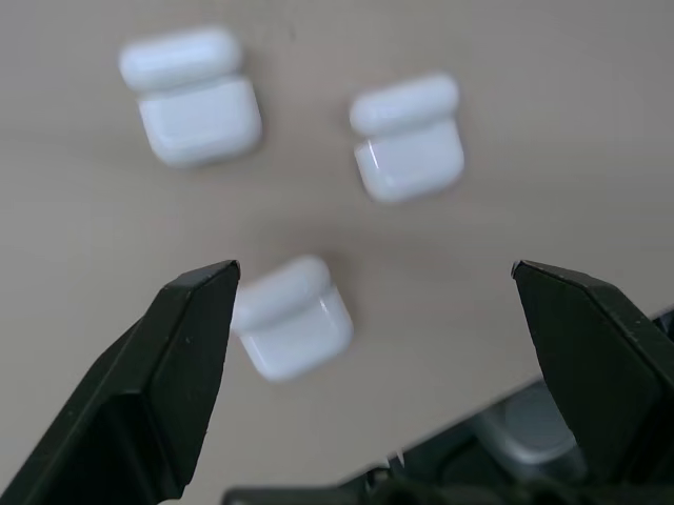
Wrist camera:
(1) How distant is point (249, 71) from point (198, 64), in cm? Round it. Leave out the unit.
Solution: 3
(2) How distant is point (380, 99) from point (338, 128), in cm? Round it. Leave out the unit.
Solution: 3
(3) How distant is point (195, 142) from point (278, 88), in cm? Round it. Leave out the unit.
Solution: 5
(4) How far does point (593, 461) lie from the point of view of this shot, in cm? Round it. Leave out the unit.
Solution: 7
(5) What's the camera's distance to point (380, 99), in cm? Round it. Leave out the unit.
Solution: 17
